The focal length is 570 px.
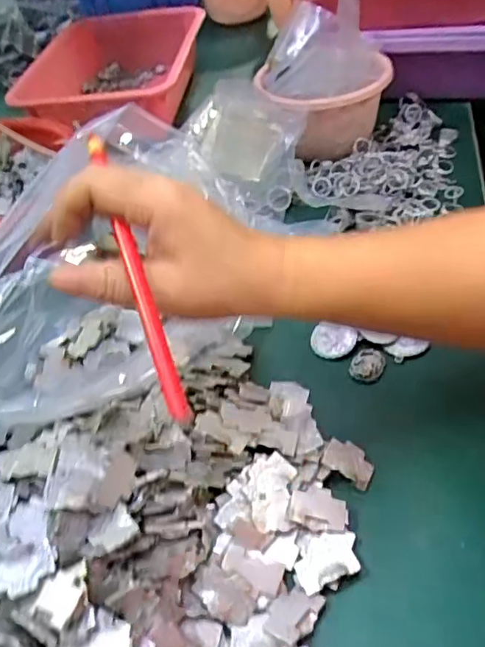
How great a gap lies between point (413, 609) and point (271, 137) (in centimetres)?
44.1

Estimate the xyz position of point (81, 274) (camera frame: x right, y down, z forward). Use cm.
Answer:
(-8.0, -2.4, 28.9)

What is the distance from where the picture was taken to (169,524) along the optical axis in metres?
0.34

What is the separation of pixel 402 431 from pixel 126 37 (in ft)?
2.74

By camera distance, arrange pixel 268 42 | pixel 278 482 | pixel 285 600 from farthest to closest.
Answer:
1. pixel 268 42
2. pixel 278 482
3. pixel 285 600

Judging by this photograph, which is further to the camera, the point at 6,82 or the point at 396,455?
the point at 6,82

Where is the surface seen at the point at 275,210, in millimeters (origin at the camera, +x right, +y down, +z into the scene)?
(34, -117, 596)

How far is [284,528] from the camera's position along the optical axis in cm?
34.9

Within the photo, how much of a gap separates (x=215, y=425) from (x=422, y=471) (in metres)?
0.14

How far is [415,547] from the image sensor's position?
0.34 m

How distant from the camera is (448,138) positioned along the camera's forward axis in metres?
0.62

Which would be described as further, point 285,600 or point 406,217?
point 406,217

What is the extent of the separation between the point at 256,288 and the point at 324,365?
0.17m

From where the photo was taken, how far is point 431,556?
0.34 metres

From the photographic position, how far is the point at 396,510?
0.36 metres

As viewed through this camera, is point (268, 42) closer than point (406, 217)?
No

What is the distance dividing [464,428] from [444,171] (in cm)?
31.1

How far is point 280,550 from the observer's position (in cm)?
34.8

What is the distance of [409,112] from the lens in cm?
65.4

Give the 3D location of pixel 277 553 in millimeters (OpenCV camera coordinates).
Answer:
(21, 140, 348)

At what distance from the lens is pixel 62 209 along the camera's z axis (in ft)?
0.95

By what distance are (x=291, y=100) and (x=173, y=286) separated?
374 mm

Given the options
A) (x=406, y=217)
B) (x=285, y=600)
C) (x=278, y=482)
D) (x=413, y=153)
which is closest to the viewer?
(x=285, y=600)
